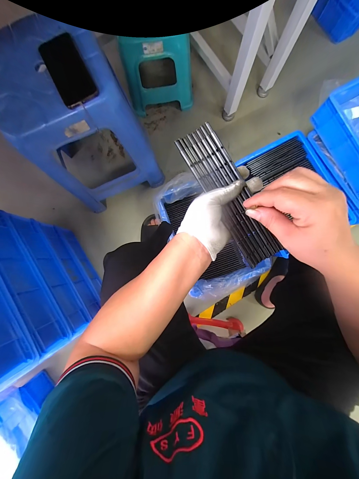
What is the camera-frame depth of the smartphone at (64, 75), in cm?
38.2
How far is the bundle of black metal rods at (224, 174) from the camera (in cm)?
27.9
